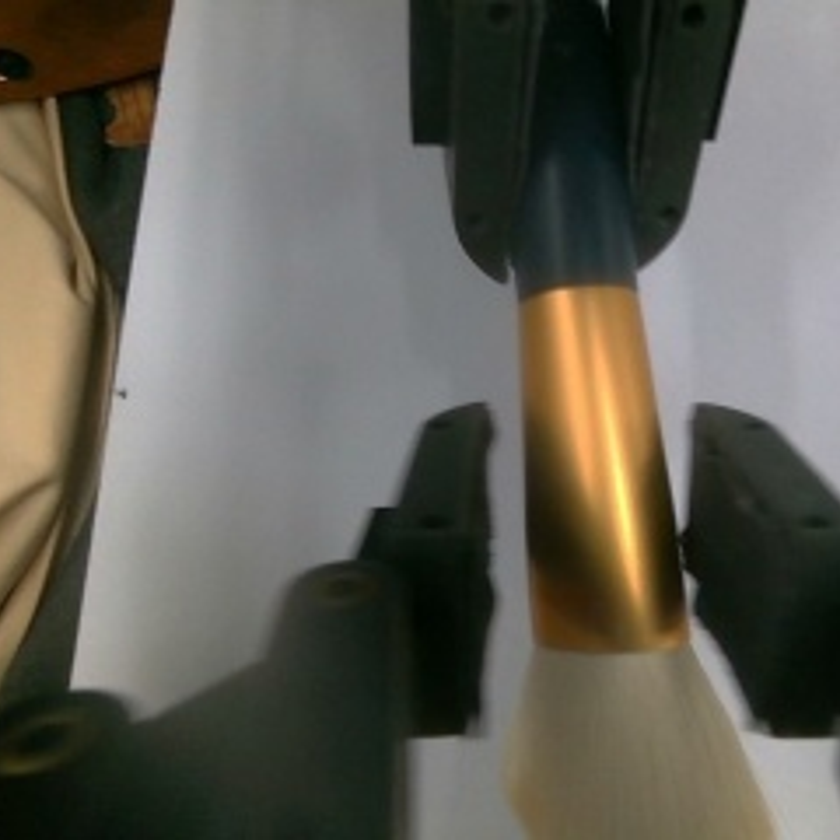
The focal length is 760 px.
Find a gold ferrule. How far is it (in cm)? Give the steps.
Pixel: (600, 509)
Endpoints: (582, 287), (612, 649)
Span in pixels = √((612 − 582)² + (649 − 287)²) = 363 px
Real span ≈ 4.0 cm
Depth = focal length × real span / span in pixels = 760 × 4.0 / 363 = 8.4 cm
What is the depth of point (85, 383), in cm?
24.1
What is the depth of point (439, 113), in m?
0.092
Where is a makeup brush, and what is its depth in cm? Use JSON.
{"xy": [624, 764], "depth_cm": 7.6}
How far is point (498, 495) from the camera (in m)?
0.161
